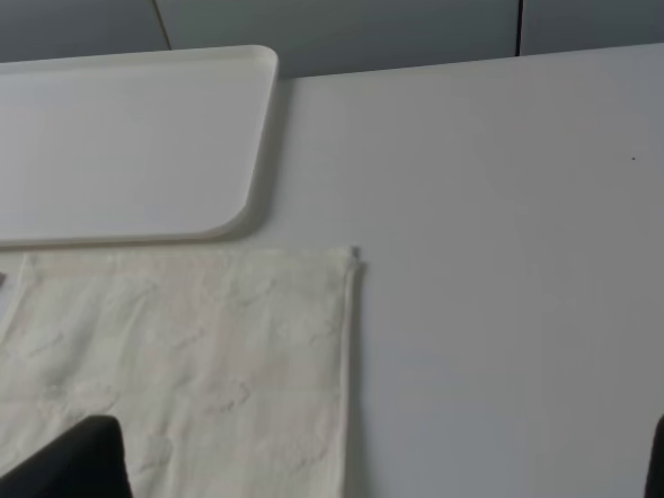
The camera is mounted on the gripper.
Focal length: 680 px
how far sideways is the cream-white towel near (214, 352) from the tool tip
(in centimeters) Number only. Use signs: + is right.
-10.1
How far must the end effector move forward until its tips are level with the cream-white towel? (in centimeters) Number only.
30.2
